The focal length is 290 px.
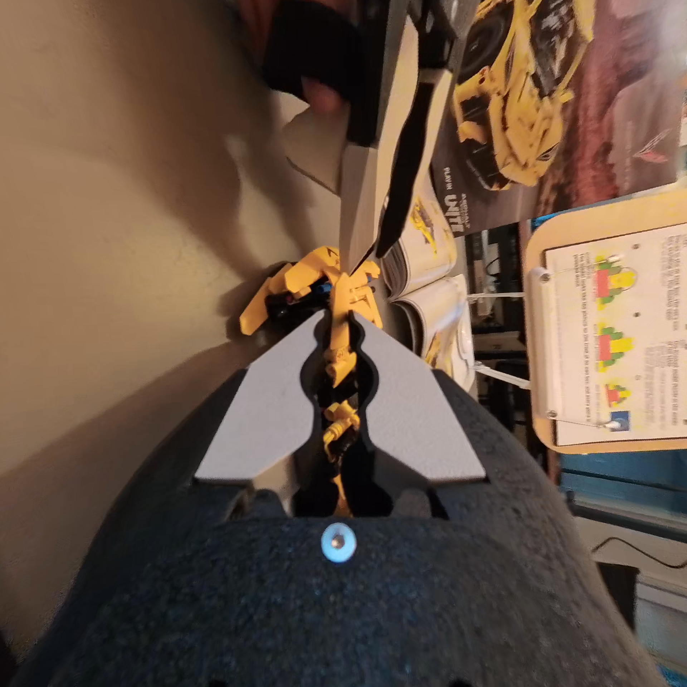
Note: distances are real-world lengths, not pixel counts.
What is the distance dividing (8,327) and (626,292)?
0.551 meters

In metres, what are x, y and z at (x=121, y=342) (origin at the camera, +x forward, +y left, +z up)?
(0.110, 0.085, 0.000)

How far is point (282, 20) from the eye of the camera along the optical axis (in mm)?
120

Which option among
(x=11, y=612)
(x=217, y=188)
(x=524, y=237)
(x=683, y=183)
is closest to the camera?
(x=11, y=612)

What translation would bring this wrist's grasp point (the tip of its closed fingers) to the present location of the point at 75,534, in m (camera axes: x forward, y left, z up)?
(-0.055, 0.089, -0.079)

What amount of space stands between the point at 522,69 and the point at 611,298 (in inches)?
12.00

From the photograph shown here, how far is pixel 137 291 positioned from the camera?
0.116 m

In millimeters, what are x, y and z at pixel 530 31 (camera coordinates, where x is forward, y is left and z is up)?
(331, -215, 358)

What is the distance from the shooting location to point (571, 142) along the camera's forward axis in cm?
35.5

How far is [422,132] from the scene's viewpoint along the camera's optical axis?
0.158m

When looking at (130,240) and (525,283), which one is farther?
(525,283)

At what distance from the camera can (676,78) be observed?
301mm

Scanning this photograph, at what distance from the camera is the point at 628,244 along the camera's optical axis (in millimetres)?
362

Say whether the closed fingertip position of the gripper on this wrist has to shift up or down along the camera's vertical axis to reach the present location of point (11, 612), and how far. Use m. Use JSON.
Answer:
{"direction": "down", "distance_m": 0.094}

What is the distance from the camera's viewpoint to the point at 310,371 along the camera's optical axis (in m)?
0.098

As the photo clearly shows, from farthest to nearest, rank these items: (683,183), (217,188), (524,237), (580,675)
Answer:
(683,183) > (524,237) > (217,188) > (580,675)

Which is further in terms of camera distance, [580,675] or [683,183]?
[683,183]

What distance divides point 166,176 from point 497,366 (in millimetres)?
2362

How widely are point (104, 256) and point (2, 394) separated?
2.12 inches

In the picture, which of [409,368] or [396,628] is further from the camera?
[409,368]

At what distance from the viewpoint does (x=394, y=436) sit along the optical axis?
7.3 centimetres

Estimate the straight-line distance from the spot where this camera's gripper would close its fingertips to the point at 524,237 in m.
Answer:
1.633

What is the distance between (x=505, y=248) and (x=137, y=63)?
180.1cm

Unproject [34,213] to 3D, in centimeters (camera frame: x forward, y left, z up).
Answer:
(9.3, 9.9, 4.2)

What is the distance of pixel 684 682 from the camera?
3615 millimetres

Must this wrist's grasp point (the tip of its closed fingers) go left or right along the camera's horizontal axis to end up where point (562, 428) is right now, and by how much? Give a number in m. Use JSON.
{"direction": "right", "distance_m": 0.319}

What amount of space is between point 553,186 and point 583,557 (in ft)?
1.550
